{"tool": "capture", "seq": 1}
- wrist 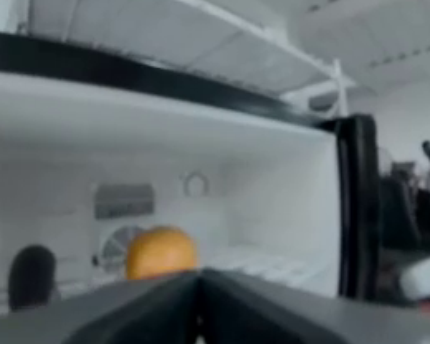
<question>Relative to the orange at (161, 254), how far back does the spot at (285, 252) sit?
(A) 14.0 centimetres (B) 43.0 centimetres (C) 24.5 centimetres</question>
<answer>(A) 14.0 centimetres</answer>
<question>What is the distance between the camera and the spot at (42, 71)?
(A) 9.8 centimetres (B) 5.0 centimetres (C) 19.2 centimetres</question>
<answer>(A) 9.8 centimetres</answer>
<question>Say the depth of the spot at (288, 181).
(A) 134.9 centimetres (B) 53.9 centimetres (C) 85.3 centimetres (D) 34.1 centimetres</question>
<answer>(D) 34.1 centimetres</answer>
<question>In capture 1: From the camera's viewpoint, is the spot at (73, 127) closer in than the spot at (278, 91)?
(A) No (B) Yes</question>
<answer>(B) Yes</answer>
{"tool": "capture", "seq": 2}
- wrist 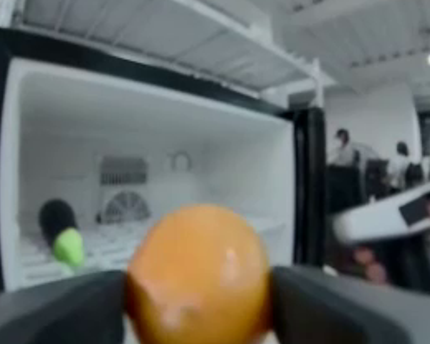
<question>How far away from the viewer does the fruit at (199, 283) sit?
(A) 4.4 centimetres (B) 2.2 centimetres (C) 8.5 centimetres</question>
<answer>(C) 8.5 centimetres</answer>
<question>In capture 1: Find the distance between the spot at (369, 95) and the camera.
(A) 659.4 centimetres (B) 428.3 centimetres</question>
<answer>(B) 428.3 centimetres</answer>
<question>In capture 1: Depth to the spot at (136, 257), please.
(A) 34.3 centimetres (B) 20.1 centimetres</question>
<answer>(B) 20.1 centimetres</answer>
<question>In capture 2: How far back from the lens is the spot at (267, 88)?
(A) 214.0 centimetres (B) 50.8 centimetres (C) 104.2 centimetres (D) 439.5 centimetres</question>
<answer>(A) 214.0 centimetres</answer>
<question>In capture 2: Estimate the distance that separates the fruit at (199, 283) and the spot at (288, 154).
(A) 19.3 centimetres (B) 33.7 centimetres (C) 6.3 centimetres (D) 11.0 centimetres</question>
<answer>(B) 33.7 centimetres</answer>
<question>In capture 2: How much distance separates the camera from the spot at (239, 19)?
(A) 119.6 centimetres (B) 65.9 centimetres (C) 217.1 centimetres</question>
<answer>(C) 217.1 centimetres</answer>
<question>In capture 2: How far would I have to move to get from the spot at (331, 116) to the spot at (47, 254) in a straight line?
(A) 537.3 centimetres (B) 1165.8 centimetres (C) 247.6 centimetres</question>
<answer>(A) 537.3 centimetres</answer>
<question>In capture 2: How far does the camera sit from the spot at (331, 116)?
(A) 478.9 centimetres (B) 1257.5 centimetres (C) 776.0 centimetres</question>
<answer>(A) 478.9 centimetres</answer>
